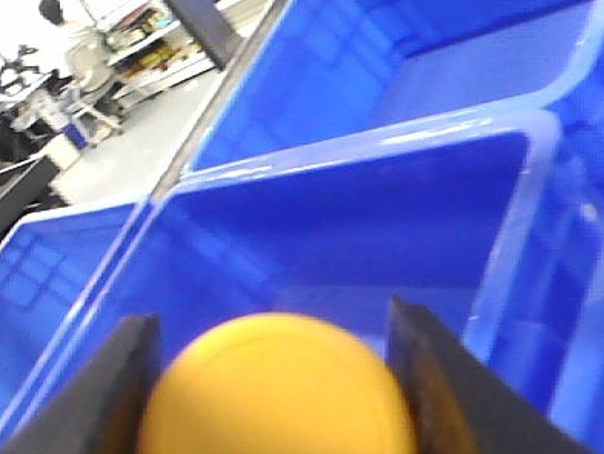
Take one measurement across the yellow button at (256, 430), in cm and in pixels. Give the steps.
Actual size ≈ 3.4 cm
Edge pixels: (142, 430), (412, 430)
Size in pixels = 412 − 142 = 270 px
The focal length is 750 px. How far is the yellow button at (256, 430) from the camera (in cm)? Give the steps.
Distance from the camera = focal length × actual size / size in pixels = 750 × 3.4 / 270 = 9.4 cm
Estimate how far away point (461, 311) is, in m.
0.568
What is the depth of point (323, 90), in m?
0.828
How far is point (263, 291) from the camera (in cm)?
75.1
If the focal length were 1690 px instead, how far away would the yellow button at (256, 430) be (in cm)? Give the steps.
Distance from the camera = focal length × actual size / size in pixels = 1690 × 3.4 / 270 = 21.3 cm
